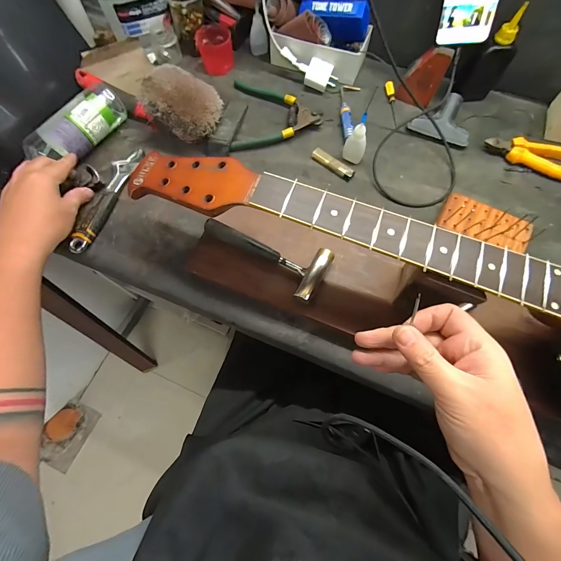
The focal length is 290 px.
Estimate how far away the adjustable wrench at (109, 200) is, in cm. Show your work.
Edges: (139, 149), (75, 254)
True size across the line of sight: about 19.7 cm
Size in the image = sqrt((139 - 75)^2 + (254 - 149)^2) = 123 px
Depth = focal length * true size / size in the image = 290 * 19.7 / 123 = 46.4 cm
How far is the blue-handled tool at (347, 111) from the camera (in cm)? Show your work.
Edges: (340, 89), (349, 136)
True size across the line of sight: about 8.7 cm
Size in the image = sqrt((349 - 340)^2 + (136 - 89)^2) = 48 px
Depth = focal length * true size / size in the image = 290 * 8.7 / 48 = 52.6 cm
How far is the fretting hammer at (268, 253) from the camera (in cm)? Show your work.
Edges: (206, 221), (322, 280)
True size across the line of sight: about 18.1 cm
Size in the image = sqrt((322 - 206)^2 + (280 - 221)^2) = 130 px
Depth = focal length * true size / size in the image = 290 * 18.1 / 130 = 40.4 cm
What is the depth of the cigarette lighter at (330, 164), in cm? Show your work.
Edges: (312, 151), (352, 177)
True size across the line of sight: about 8.0 cm
Size in the image = sqrt((352 - 312)^2 + (177 - 151)^2) = 48 px
Depth = focal length * true size / size in the image = 290 * 8.0 / 48 = 48.3 cm
